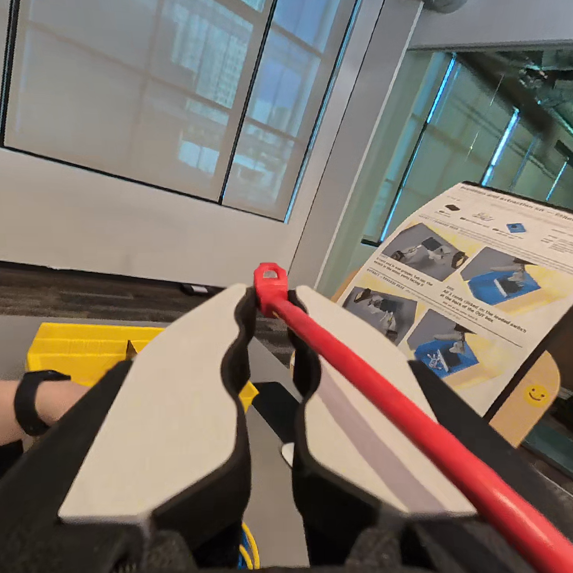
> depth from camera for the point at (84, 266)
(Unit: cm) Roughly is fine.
I'd estimate 301 centimetres.
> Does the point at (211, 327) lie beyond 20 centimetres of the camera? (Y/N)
N
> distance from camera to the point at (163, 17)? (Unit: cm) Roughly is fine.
Around 280 centimetres.
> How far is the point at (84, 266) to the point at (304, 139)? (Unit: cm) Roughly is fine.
They're about 214 centimetres apart.
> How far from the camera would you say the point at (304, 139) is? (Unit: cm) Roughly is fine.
Its depth is about 377 centimetres.
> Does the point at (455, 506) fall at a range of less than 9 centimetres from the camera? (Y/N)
Y
